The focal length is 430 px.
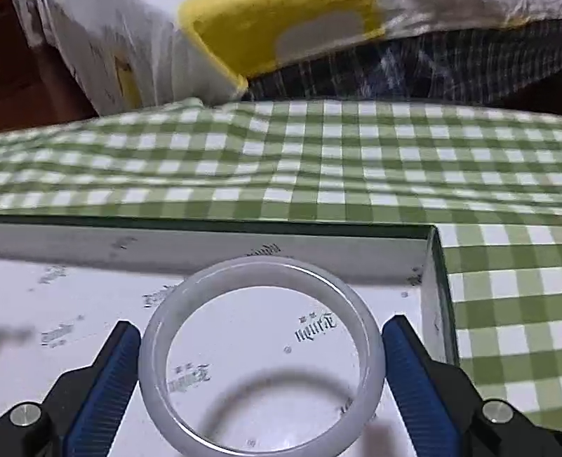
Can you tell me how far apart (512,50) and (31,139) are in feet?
2.341

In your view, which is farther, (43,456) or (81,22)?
(81,22)

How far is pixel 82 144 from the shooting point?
321 mm

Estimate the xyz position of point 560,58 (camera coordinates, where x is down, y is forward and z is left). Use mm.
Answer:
(-362, 737, -615)

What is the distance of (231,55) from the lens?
0.363 metres

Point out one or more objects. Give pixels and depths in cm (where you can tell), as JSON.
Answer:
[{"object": "white bangle", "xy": [262, 367]}, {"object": "open box", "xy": [342, 250], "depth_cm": 19.1}]

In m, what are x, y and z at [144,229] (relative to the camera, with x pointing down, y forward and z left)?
(0.001, 0.202, 0.066)

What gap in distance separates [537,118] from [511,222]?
7.09 inches

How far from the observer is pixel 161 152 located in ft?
1.025

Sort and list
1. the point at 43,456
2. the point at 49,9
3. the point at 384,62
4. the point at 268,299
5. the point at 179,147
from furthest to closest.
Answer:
the point at 49,9
the point at 384,62
the point at 179,147
the point at 268,299
the point at 43,456

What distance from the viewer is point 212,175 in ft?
0.930

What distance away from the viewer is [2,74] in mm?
1613

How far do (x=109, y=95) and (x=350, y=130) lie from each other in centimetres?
56.4

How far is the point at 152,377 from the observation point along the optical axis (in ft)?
0.352

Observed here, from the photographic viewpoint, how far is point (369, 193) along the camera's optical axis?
0.241 meters

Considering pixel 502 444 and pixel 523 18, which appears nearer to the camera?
pixel 502 444

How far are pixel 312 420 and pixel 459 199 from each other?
0.153 m

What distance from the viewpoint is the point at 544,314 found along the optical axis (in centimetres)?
17.7
